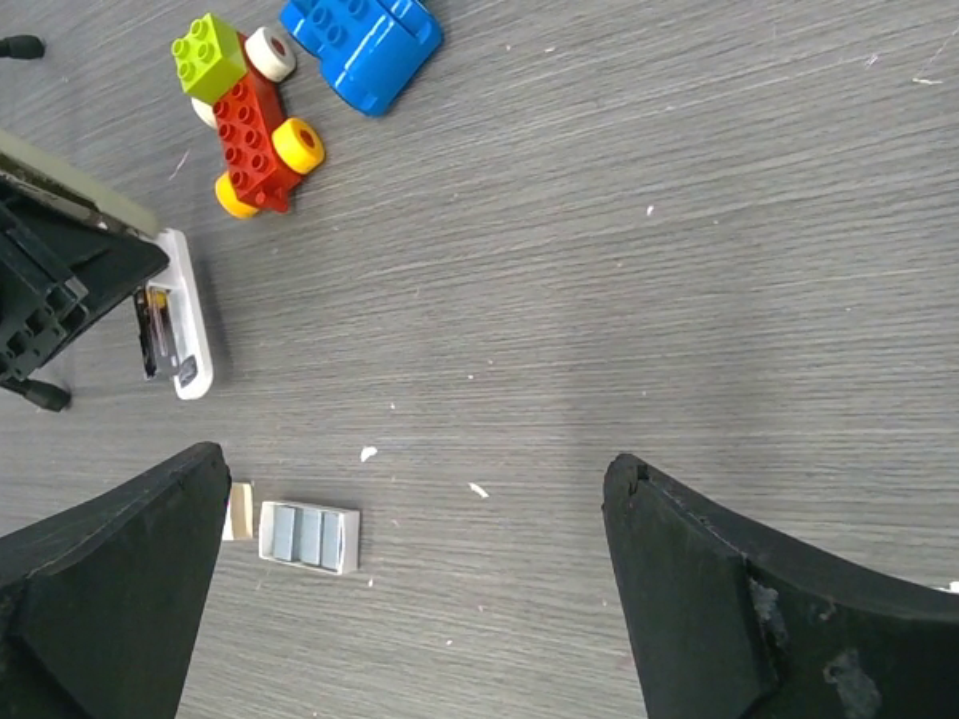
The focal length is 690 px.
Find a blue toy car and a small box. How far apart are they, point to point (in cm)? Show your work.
Blue toy car: at (373, 39), depth ≈ 31.7 cm
Small box: at (293, 523), depth ≈ 35.0 cm
Difference in the image plane ≈ 23.3 cm
Depth difference = 35.0 − 31.7 = 3.3 cm
Distance = √(difference in the image plane² + depth difference²) = √(23.3² + 3.3²) = 23.5 cm
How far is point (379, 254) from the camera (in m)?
0.35
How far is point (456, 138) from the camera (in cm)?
32.9
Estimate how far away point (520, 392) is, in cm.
30.1
